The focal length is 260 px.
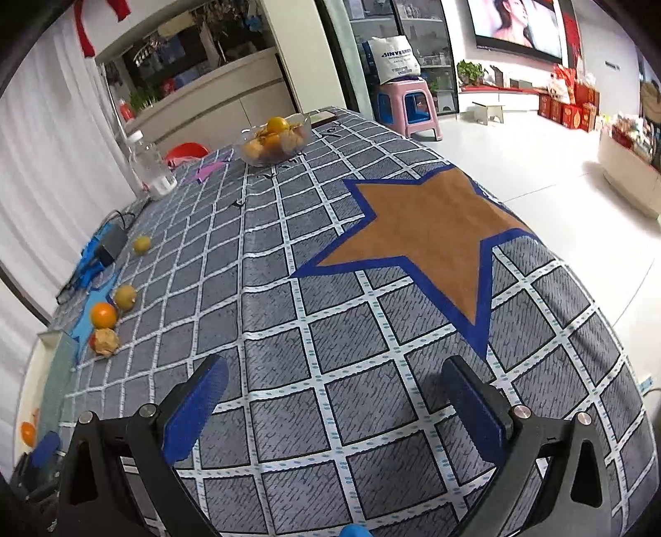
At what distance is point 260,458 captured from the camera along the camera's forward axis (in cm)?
9.8

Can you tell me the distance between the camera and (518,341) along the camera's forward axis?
0.332ft

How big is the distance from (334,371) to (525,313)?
0.357 ft

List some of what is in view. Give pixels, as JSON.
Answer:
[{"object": "glass bowl", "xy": [275, 142]}]

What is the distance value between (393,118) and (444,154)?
0.402 metres

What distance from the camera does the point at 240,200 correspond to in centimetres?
28.8

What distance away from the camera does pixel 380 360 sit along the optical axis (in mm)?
122

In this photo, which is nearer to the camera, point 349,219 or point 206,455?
point 206,455

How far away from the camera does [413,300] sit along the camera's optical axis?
0.139 metres

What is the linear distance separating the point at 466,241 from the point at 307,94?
1449 millimetres

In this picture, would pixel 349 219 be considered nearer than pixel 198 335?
No

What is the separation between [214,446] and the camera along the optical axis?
0.348ft

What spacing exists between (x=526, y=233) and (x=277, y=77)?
5.194 ft

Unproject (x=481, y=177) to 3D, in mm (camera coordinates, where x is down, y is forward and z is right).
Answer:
(-497, 1132, 798)

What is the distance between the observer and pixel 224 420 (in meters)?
0.116

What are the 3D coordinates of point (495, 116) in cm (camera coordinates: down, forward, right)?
(-137.4, 162.9, 144.5)

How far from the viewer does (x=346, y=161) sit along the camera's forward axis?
0.281m

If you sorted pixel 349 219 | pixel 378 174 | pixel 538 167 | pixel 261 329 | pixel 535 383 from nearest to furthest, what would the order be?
pixel 535 383 < pixel 261 329 < pixel 349 219 < pixel 378 174 < pixel 538 167
